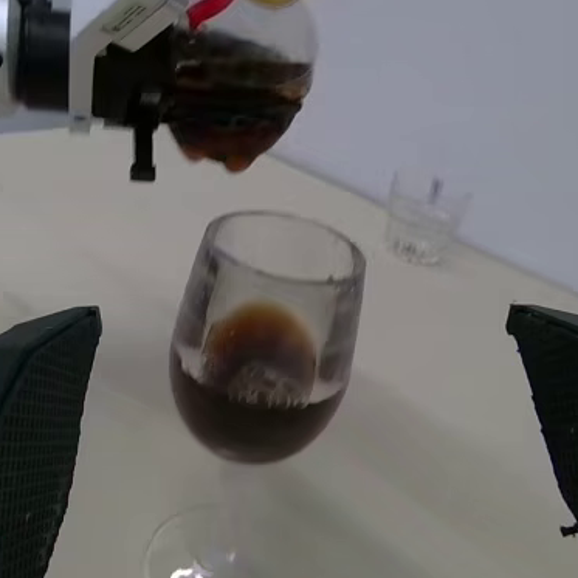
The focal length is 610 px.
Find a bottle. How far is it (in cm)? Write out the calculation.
Position in the image: (245, 37)
Edges: (173, 39), (317, 50)
Size in pixels = sqrt((317 - 173)^2 + (50 - 39)^2) = 144 px
Actual size ≈ 6.7 cm
Distance = focal length * actual size / size in pixels = 610 * 6.7 / 144 = 28.4 cm
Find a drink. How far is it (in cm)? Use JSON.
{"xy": [253, 402], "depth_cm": 21.0}
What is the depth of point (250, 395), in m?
0.209
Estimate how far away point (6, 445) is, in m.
0.067
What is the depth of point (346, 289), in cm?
20.4
